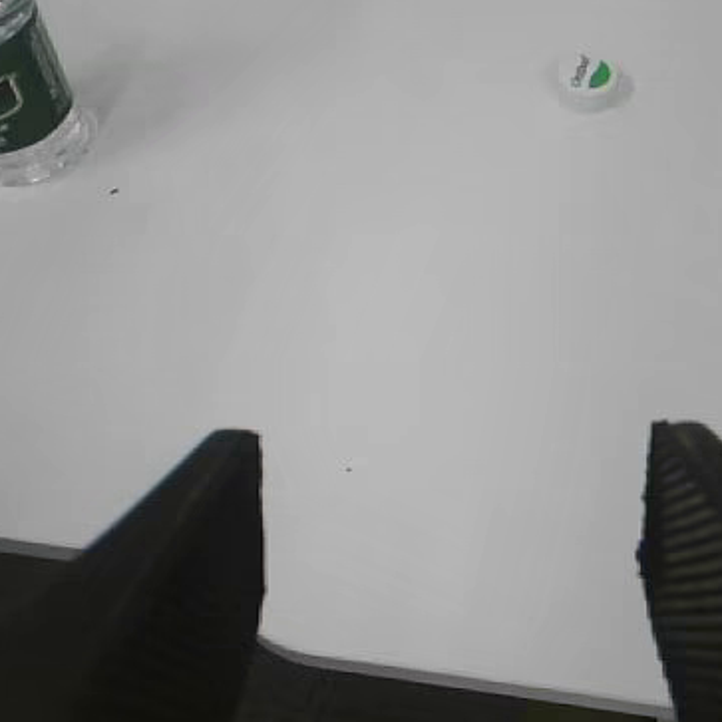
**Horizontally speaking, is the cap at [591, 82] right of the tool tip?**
yes

